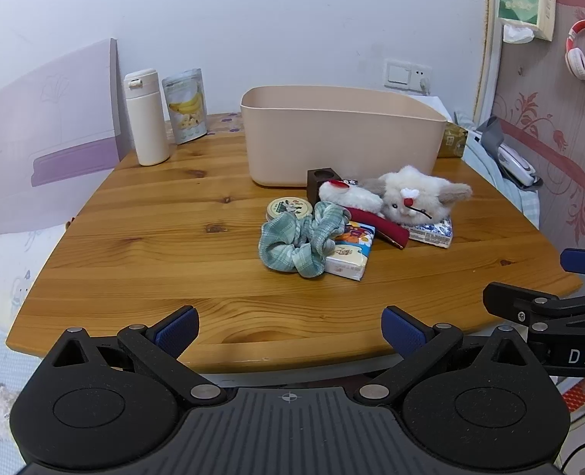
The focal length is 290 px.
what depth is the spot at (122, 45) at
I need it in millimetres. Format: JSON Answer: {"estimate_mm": 558}
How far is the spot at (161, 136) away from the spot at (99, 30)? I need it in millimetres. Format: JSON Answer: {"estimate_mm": 508}
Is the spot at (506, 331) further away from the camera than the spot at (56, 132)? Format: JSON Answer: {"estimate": false}
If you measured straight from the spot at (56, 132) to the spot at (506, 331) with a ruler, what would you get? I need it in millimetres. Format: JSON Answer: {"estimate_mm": 977}
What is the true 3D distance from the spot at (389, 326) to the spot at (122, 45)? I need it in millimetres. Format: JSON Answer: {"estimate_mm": 891}
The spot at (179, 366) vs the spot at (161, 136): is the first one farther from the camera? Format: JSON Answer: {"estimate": false}
